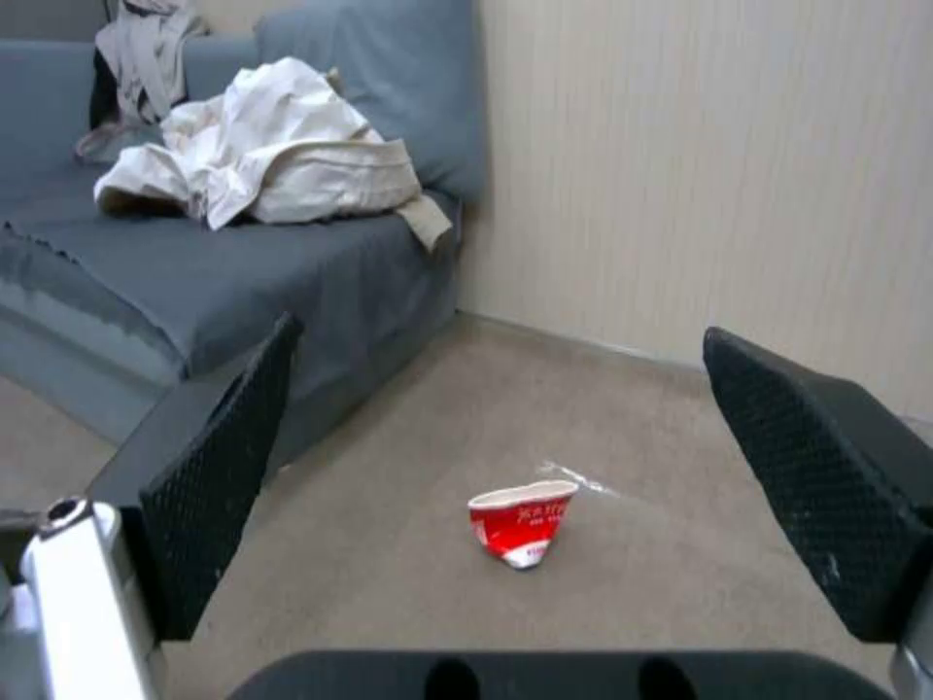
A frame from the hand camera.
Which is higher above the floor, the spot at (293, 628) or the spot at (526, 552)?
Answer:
Of the spot at (293, 628) and the spot at (526, 552), the spot at (526, 552) is higher.
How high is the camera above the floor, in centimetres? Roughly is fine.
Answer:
The lens's height over the floor is 49 centimetres.
